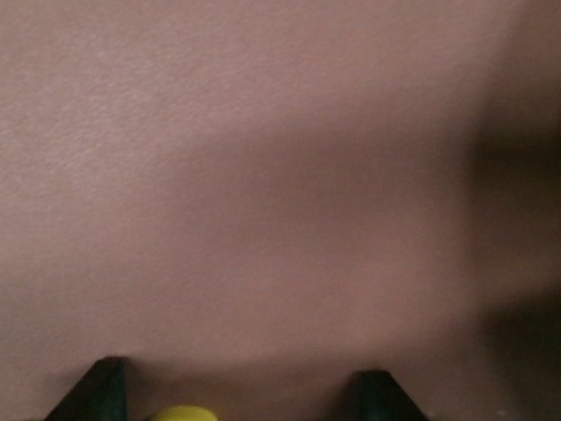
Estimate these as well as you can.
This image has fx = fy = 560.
depth of pixel (x=191, y=260)
5.7 in.
From where this photo was taken, how far away is pixel (x=449, y=34)?
5.2 in.
How far is pixel (x=359, y=112) from me, looking through this camera?
5.4 in.
Need depth of pixel (x=420, y=392) from the camera.
5.7 in.
